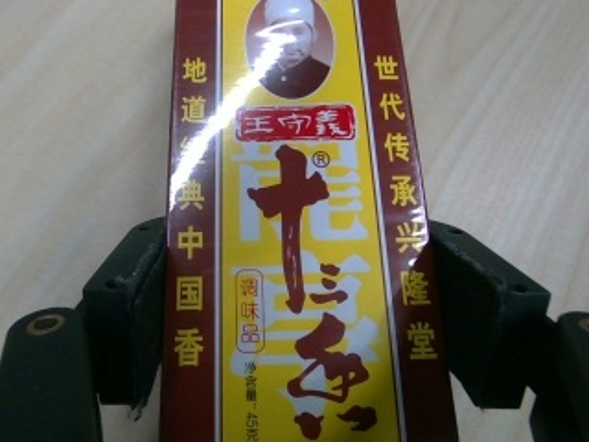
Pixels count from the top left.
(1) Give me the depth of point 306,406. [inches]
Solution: About 2.8in from the camera.
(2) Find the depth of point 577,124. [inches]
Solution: Roughly 5.3in from the viewpoint.
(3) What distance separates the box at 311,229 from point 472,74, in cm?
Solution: Around 9.2cm.
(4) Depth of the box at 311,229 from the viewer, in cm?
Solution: The box at 311,229 sits about 8.0cm away.
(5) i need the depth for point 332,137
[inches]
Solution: The camera is 3.4in from point 332,137.
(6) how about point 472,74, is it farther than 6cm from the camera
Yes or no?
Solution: Yes.
